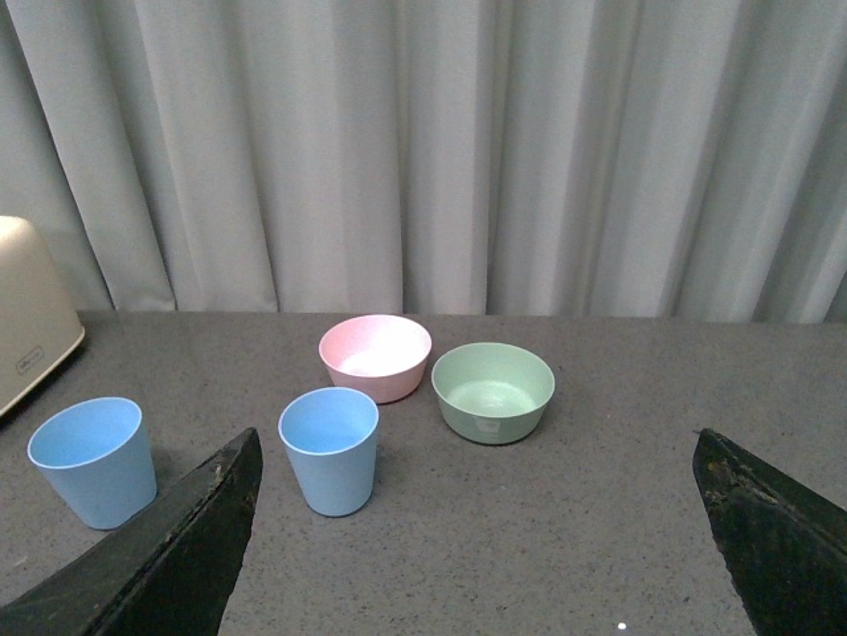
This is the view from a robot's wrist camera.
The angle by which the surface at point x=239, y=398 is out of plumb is 90°.
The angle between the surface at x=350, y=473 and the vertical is 7°.
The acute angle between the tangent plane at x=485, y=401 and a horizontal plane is 4°.
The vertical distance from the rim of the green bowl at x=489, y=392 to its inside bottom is 4.2 cm.
